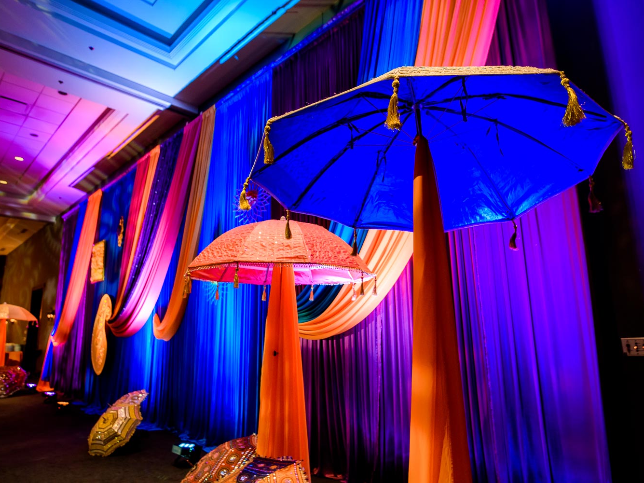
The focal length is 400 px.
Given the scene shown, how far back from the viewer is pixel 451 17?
2.67 metres

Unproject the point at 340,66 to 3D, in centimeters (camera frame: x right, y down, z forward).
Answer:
(17, -156, 359)

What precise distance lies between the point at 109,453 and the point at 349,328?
2.67 metres

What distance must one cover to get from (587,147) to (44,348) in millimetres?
12740

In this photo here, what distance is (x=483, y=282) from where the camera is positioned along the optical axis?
8.06ft

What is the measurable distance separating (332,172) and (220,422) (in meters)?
3.41

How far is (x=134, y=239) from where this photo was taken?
6.08 metres

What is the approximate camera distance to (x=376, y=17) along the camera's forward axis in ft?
10.7

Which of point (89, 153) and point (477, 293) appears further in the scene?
point (89, 153)

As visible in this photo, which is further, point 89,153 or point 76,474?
point 89,153

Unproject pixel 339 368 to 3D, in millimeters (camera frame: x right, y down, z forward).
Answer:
(141, 1014, 3202)

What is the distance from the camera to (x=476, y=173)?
70.7 inches

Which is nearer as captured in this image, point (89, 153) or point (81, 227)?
point (89, 153)

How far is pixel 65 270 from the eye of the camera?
30.9ft

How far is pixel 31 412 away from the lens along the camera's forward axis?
20.3ft

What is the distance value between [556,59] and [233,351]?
12.2 ft

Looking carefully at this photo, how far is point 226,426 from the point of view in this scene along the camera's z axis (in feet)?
13.5

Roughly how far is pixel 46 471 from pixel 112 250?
4761mm

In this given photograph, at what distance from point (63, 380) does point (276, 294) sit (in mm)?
8538

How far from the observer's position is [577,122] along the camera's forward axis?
1.13 m

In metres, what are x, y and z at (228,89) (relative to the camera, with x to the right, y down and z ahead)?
(-1.23, -2.01, 5.36)

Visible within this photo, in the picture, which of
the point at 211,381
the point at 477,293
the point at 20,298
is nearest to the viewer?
the point at 477,293

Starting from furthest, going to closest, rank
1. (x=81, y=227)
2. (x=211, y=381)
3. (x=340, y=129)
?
(x=81, y=227) → (x=211, y=381) → (x=340, y=129)
